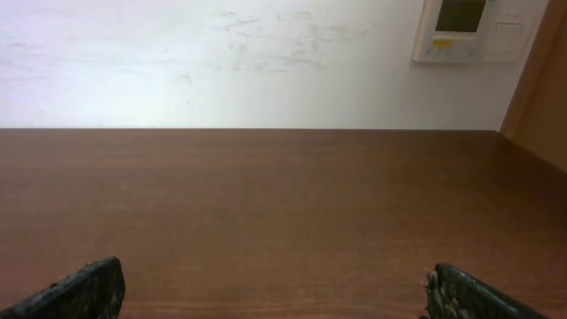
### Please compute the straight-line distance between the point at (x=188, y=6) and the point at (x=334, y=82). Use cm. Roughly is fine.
29 cm

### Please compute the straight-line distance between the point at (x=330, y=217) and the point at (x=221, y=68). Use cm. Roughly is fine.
34 cm

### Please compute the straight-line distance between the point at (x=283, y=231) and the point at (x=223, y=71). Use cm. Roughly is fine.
33 cm

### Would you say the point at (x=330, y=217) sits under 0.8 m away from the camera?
Yep.

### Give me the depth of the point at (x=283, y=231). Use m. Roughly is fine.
I'd estimate 0.37 m.

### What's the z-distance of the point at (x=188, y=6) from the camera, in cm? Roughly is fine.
Somewhere near 52 cm.

